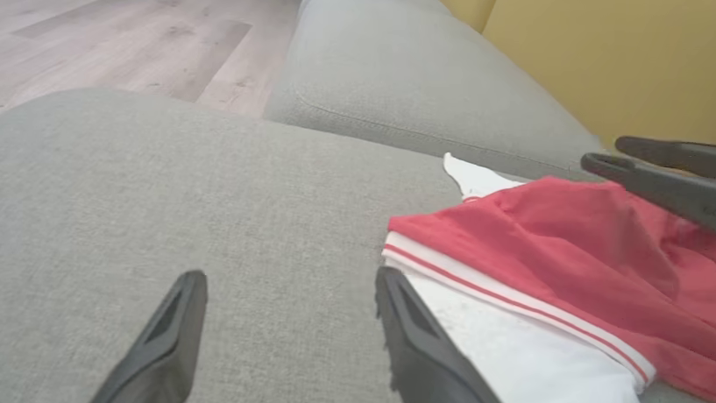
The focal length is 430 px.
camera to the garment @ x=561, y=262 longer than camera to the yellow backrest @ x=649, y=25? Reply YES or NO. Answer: NO
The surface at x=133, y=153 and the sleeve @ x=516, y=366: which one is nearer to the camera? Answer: Should be the sleeve @ x=516, y=366.
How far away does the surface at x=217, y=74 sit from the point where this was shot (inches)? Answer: I'd estimate 60.6 in.
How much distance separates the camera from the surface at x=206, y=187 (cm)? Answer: The camera is 29.1 cm from the surface at x=206, y=187.
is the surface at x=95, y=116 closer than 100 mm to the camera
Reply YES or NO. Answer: NO
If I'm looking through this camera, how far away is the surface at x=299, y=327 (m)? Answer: It's about 0.212 m away.
